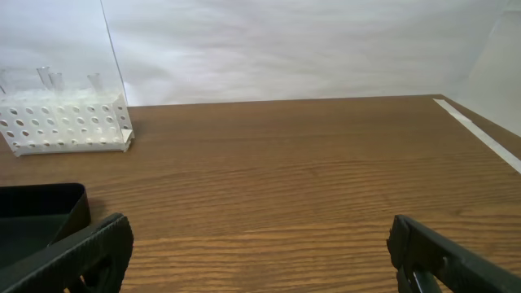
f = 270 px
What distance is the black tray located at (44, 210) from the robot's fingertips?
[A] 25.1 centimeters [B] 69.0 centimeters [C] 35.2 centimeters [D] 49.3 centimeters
C

